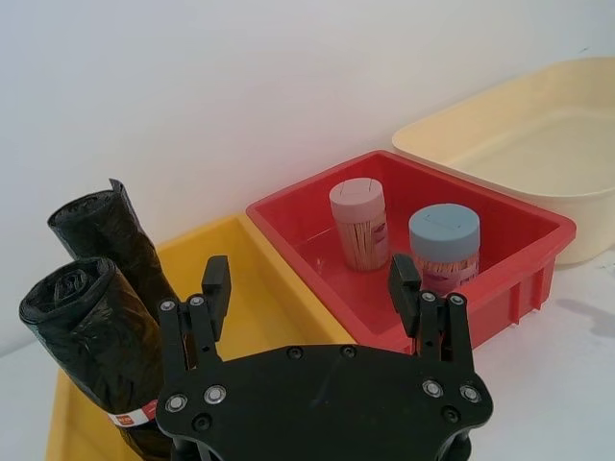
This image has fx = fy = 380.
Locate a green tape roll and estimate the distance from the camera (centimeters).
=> I'd need a view that shows the green tape roll, and this one doesn't.
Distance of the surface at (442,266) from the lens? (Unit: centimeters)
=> ~27.4 centimeters
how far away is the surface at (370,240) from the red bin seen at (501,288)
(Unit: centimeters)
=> ~13.7 centimeters
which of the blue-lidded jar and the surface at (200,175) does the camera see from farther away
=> the surface at (200,175)
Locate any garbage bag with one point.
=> (96,336)
